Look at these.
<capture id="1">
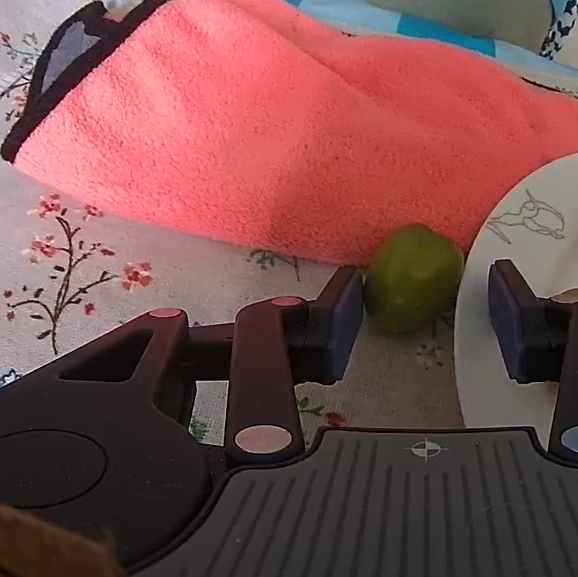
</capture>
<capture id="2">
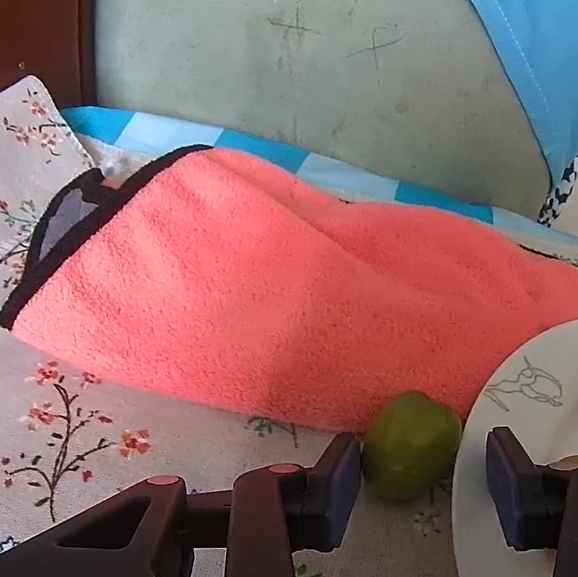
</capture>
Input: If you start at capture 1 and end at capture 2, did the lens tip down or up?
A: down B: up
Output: B
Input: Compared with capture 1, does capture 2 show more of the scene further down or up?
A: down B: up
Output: B
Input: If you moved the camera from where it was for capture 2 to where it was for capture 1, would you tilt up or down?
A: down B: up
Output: A
